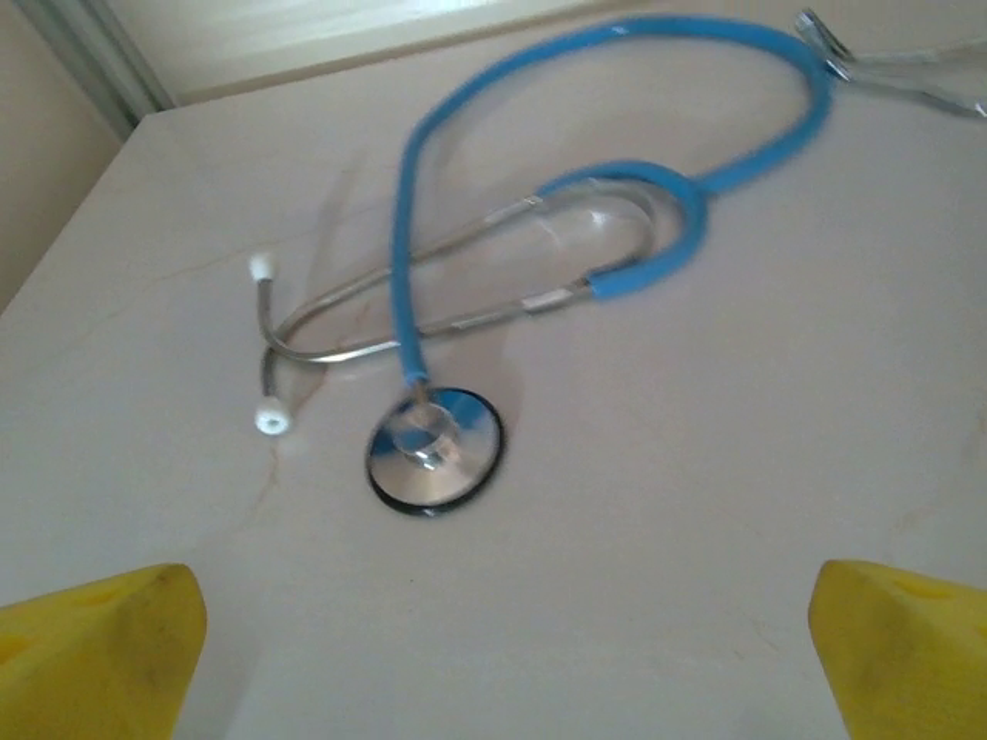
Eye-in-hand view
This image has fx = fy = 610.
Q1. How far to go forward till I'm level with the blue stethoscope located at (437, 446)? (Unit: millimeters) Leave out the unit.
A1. 89

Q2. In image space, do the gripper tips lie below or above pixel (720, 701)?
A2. above

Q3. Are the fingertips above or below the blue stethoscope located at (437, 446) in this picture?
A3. below

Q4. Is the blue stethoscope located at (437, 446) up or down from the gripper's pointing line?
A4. down

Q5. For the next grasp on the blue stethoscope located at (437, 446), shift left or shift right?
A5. left

